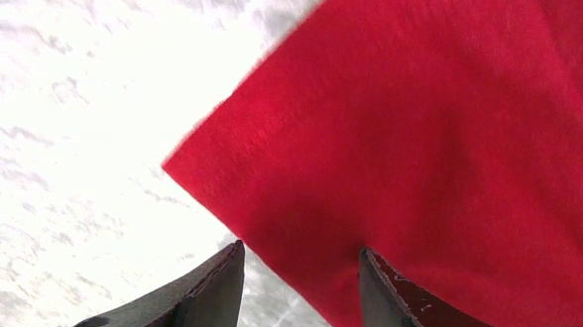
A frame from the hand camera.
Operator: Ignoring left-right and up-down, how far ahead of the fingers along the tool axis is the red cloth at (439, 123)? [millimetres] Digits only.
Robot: 26
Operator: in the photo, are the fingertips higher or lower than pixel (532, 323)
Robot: higher
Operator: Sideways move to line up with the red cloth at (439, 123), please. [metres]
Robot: right by 0.048
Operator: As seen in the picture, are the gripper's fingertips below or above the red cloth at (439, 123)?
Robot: below
